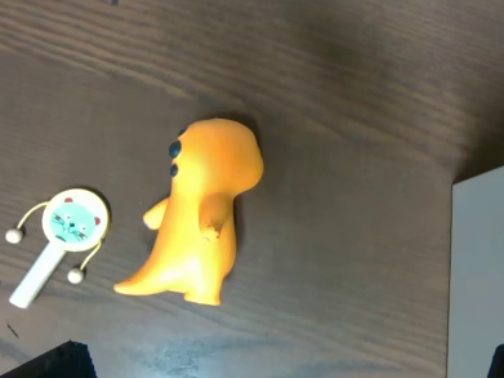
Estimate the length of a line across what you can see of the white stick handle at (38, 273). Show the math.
True span: about 5.4 cm
Endpoints: (16, 305), (57, 247)
Apparent span = sqrt((57 - 16)^2 + (305 - 247)^2) = 71 px
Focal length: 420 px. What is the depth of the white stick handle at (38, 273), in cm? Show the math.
Depth = focal length * true span / apparent span = 420 * 5.4 / 71 = 31.9 cm
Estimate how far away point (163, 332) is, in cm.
34.0
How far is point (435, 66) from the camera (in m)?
0.39
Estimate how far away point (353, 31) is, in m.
0.38
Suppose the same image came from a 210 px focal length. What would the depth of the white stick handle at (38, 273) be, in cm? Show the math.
Depth = focal length * true span / apparent span = 210 * 5.4 / 71 = 16.0 cm
